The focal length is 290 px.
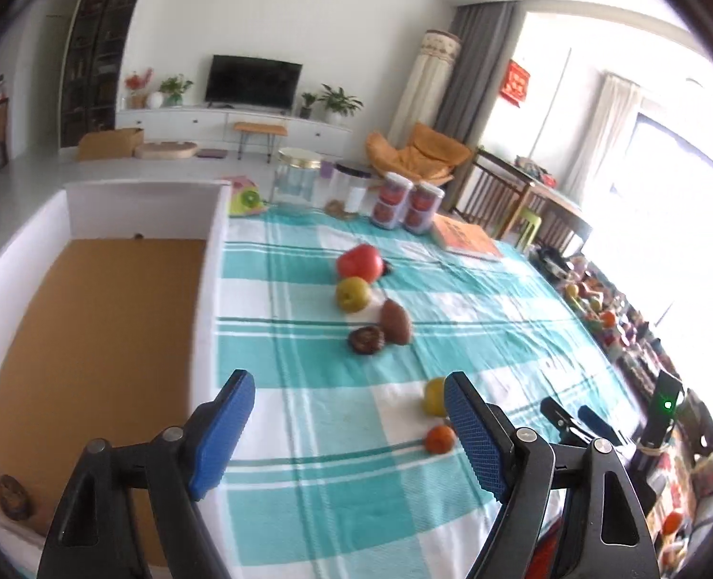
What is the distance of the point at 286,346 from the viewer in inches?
12.80

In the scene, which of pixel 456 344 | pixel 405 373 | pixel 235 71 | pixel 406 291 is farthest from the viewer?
pixel 235 71

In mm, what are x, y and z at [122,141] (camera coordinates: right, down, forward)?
(-1964, -1276, 1653)

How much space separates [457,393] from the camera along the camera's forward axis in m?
0.100

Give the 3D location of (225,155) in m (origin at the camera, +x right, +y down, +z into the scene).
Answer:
(-1.150, -1.198, 2.229)

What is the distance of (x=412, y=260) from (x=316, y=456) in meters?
0.428

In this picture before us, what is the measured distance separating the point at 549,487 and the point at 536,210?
134.63 inches

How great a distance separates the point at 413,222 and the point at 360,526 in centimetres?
62.5

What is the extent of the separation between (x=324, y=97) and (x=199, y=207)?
2.641m

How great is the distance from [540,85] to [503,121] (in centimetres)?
66.3

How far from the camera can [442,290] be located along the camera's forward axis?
1.728 feet

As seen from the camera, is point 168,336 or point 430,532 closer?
point 430,532

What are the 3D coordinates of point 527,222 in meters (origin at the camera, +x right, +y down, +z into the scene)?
(1.468, -0.577, 2.180)

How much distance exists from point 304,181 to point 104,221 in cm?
37.8

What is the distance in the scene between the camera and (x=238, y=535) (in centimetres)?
15.6

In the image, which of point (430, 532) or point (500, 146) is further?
point (500, 146)

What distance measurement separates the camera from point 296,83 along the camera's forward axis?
2.229 metres

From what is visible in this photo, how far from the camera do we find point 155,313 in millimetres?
282

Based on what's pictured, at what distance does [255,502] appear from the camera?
18.5 centimetres

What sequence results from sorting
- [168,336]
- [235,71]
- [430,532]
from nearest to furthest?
[430,532], [168,336], [235,71]

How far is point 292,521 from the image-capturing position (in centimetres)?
18.2

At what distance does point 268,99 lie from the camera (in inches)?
88.75

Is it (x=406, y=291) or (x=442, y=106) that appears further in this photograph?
(x=442, y=106)
